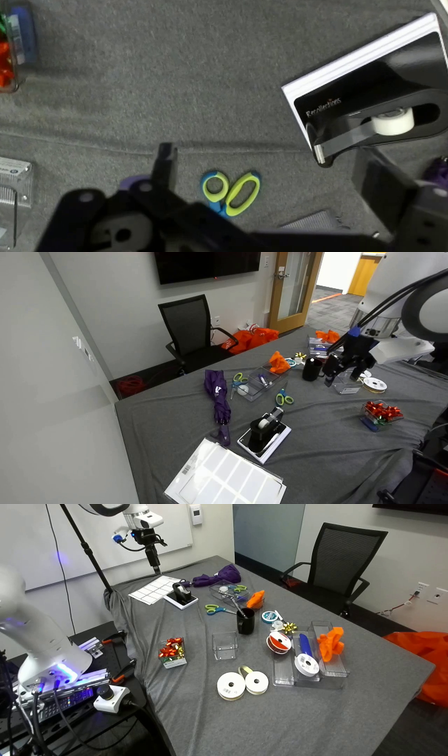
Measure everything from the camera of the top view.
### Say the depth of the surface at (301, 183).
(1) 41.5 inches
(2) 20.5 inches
2

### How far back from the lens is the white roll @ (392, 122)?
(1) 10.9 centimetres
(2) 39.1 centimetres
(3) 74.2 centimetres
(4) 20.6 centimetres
2

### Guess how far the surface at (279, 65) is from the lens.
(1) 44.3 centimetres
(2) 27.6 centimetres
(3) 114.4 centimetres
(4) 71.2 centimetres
1

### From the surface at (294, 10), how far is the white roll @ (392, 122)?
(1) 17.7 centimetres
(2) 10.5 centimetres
1

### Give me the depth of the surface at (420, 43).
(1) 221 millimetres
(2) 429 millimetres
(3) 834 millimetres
2

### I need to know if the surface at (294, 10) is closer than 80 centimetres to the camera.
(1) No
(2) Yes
2

